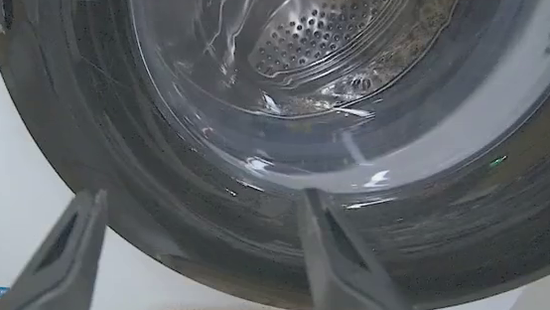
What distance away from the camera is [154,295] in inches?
20.41

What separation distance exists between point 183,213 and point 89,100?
12.7cm

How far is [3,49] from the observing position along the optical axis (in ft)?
1.080

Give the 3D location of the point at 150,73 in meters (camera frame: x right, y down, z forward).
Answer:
(-0.105, -0.069, 0.404)

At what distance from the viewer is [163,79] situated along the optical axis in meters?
0.417

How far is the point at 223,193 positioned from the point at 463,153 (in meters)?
0.223

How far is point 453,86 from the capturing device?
46.1cm

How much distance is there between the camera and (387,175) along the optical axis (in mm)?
480

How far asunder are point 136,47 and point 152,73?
0.029 m

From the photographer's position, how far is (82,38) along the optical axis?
349mm

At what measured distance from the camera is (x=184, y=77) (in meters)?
0.437

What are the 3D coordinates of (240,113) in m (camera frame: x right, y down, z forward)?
(-0.033, -0.039, 0.473)

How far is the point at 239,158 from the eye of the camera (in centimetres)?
45.9

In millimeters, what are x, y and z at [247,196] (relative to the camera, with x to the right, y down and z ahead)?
(-25, 38, 445)

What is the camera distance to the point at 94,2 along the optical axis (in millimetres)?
344

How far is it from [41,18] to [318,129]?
0.882 feet
